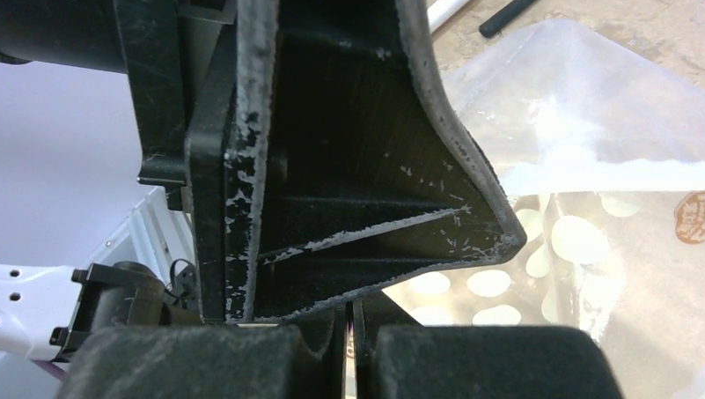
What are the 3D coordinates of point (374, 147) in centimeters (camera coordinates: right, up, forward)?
(0.4, 0.9, 7.0)

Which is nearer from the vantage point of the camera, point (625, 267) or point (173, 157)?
point (173, 157)

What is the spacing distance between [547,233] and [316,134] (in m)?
0.289

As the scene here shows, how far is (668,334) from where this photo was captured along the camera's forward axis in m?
0.243

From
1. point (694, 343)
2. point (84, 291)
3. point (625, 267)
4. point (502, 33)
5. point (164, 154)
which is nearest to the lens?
point (164, 154)

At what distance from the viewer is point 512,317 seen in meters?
0.288

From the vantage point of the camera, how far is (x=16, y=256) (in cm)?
54.8

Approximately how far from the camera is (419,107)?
0.065 m

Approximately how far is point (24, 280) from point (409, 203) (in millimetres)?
325

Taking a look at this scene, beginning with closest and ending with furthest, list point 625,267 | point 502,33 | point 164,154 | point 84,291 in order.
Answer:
point 164,154, point 625,267, point 84,291, point 502,33

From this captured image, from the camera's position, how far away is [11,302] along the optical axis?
0.268 metres

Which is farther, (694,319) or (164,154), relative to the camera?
(694,319)

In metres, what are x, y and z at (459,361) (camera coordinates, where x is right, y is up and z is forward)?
(0.009, -0.014, 0.032)

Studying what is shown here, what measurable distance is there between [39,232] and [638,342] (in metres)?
0.709

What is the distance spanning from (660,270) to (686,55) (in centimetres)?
19.8

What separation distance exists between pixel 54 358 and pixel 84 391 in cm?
33.9

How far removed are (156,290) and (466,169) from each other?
0.334 metres

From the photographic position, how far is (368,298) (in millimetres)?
102

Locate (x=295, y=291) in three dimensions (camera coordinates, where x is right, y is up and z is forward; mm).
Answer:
(-13, -21, 86)

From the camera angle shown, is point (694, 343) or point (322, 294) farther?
point (694, 343)

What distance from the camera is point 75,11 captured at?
0.076m

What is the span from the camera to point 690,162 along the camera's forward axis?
28.7cm

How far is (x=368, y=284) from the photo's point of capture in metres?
0.093
